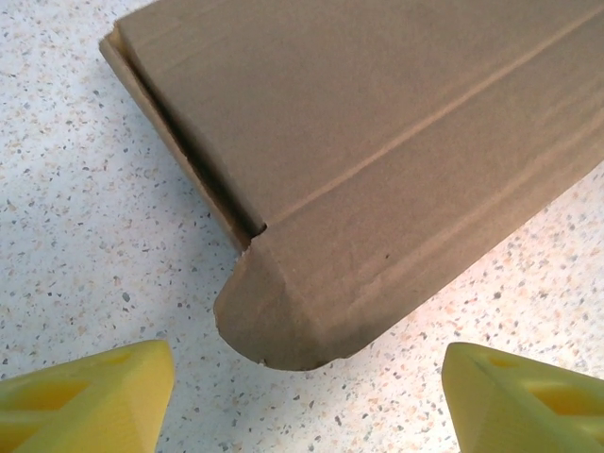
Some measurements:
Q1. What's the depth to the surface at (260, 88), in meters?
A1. 0.158 meters

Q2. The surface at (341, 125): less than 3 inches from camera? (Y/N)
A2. N

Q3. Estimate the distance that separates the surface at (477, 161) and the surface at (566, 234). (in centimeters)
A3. 11.6 centimeters

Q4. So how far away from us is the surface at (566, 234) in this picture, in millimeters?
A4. 203 millimeters

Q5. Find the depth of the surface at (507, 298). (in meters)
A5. 0.191 meters

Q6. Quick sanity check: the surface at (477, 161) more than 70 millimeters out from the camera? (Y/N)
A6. Y

